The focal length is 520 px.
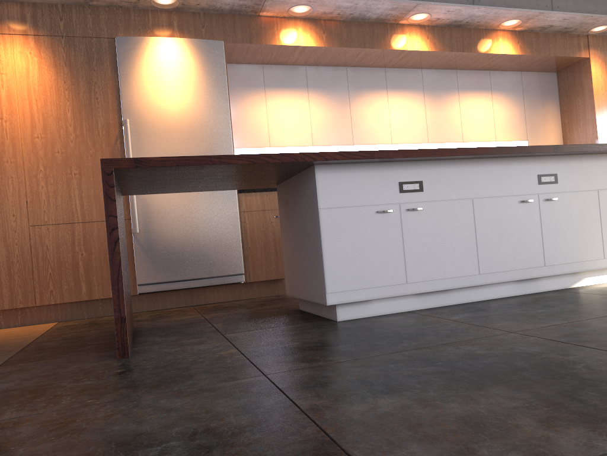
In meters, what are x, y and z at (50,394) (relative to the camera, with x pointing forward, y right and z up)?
(1.92, -1.01, -0.57)

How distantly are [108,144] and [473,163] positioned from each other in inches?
124

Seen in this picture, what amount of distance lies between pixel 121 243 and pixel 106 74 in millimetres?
2524

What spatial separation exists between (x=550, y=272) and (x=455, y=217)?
0.82m

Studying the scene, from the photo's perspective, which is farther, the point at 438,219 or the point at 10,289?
the point at 10,289

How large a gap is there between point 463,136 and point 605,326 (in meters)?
4.55

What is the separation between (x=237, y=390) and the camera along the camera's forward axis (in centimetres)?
174

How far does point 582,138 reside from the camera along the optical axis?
21.8ft

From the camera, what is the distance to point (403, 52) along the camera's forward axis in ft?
18.6

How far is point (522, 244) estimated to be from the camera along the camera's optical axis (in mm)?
3442

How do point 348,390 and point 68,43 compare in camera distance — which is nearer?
point 348,390

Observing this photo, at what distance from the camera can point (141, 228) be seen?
4.62 metres

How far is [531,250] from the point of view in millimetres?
3462

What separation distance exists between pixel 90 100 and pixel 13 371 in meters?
2.86

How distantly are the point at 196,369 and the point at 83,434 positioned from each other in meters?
0.71

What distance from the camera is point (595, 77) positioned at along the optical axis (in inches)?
254

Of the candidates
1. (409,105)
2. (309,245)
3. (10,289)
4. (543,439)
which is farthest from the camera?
(409,105)

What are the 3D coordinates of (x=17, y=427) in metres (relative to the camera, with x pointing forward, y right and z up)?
(1.56, -0.91, -0.56)

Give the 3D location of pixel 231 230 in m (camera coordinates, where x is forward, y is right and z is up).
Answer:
(4.88, -0.88, 0.08)

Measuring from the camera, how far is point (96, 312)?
4.58 meters

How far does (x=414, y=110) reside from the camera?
623 centimetres

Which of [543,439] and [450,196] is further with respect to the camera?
[450,196]

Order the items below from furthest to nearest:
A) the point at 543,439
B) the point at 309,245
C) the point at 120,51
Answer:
the point at 120,51 → the point at 309,245 → the point at 543,439
